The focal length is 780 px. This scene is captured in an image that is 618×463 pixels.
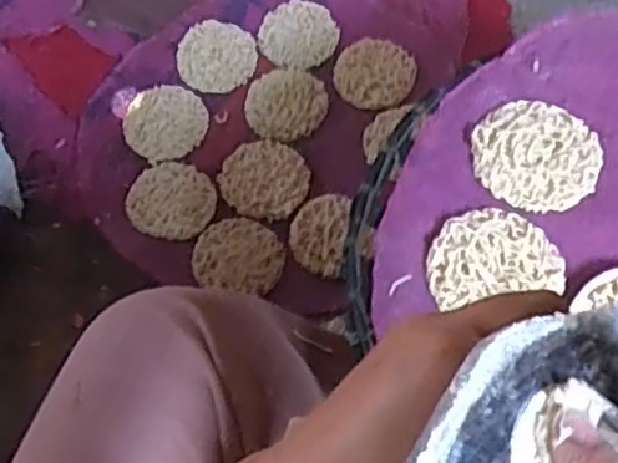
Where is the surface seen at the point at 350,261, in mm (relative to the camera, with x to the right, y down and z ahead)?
(24, 18, 450)

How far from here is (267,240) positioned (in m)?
0.687

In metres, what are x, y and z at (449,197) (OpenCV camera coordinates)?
(0.085, -0.021, 0.476)

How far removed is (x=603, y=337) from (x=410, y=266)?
0.779ft

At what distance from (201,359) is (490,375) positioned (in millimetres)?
258

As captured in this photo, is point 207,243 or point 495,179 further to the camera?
point 207,243

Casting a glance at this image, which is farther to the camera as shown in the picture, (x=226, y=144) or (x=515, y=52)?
(x=226, y=144)

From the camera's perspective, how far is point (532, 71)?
1.677 ft

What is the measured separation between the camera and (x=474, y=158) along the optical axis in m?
0.484

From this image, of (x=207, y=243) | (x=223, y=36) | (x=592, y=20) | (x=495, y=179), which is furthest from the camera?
(x=223, y=36)

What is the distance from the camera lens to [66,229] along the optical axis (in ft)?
2.283

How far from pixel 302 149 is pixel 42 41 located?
0.285 meters

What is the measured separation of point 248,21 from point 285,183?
0.178 m

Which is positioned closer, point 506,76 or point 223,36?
point 506,76

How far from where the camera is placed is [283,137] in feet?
2.361

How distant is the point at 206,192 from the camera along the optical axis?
70.1 centimetres

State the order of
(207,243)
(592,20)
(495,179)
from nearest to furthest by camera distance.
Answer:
(495,179), (592,20), (207,243)

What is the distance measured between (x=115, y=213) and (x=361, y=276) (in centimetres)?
32.7

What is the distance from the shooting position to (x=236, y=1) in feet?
2.536

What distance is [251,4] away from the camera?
30.55 inches

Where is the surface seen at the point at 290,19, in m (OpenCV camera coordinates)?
(-0.018, -0.208, 0.768)

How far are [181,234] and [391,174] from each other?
269 mm

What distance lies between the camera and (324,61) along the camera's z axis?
0.754 meters
